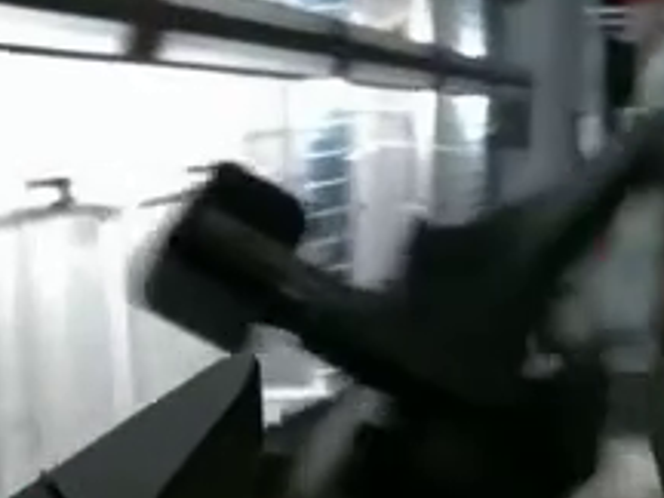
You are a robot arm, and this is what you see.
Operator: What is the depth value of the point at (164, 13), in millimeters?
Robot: Roughly 2225 millimeters.
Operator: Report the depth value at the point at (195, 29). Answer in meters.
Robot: Maybe 2.346 meters.
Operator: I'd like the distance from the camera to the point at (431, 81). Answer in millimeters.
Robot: The depth is 4072 millimeters.
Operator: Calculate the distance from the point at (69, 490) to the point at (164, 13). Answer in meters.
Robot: Just about 2.249 meters.
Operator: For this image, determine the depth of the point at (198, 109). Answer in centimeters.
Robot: I'd estimate 382.7 centimeters.
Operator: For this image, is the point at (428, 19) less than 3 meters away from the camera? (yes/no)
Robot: No
